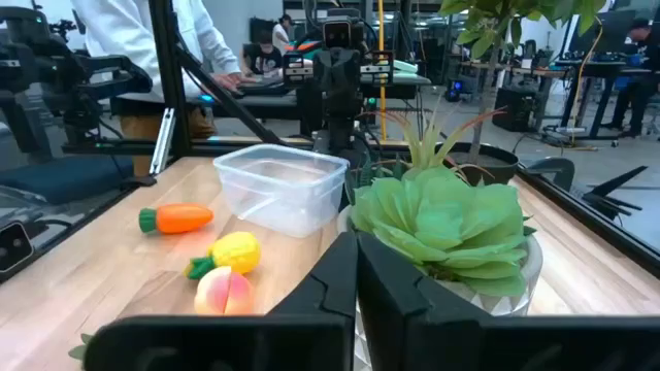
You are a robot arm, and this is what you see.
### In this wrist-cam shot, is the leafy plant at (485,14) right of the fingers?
Yes

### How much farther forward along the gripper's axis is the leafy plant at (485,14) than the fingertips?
Approximately 38.3 cm

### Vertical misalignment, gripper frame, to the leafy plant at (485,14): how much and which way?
Up: 11.5 cm

